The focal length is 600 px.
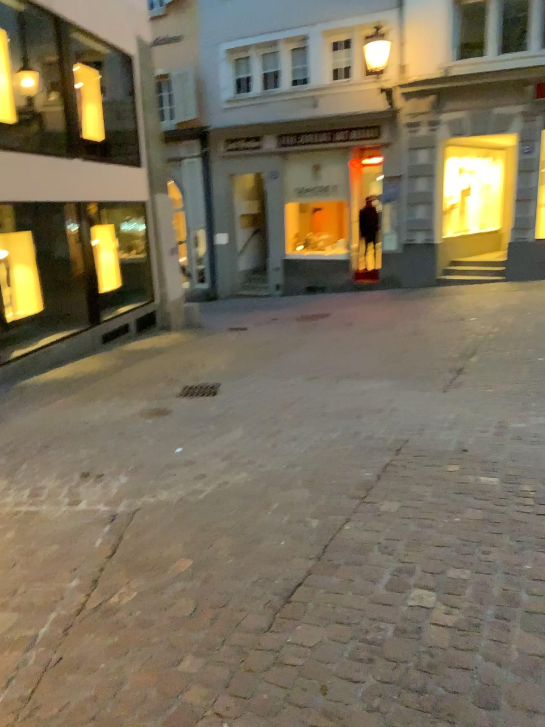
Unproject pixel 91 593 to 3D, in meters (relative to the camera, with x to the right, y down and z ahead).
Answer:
(-0.75, 0.98, 2.49)

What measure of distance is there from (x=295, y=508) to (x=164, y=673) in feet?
4.05

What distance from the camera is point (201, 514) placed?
3150 millimetres

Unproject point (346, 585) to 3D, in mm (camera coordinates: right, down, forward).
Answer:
(292, 892, 2350)

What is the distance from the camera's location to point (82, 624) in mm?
2293

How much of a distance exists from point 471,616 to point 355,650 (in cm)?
42

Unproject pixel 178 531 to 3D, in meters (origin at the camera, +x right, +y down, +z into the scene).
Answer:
(-0.46, 0.87, 2.98)

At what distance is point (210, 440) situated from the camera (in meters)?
4.36

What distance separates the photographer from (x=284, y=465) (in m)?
3.72

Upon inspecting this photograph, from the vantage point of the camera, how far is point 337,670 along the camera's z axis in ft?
6.19

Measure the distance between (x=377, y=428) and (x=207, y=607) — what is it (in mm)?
2159

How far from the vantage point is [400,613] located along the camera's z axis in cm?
212

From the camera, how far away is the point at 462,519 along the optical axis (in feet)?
9.02

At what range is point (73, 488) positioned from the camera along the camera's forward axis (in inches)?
143

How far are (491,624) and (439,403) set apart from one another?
2.71 meters

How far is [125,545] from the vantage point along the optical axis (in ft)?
9.45

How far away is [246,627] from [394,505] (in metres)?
1.10
